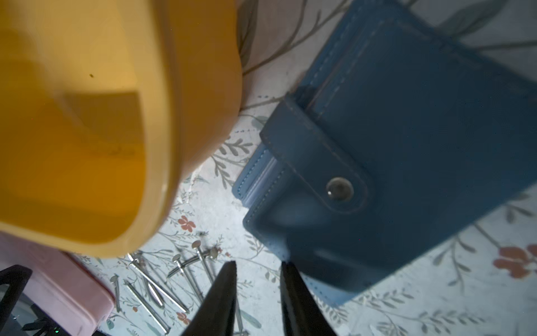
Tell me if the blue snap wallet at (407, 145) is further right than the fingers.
Yes.
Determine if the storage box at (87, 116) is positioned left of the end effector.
Yes.
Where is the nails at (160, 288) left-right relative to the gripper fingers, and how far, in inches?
Best guess: 3.9 inches left.
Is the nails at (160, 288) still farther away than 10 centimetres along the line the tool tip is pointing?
No.
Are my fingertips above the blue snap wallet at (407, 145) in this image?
No.
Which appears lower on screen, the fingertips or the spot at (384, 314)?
In the image, the spot at (384, 314) appears lower than the fingertips.
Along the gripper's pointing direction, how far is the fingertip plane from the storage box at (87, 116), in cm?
Approximately 6.6 centimetres.
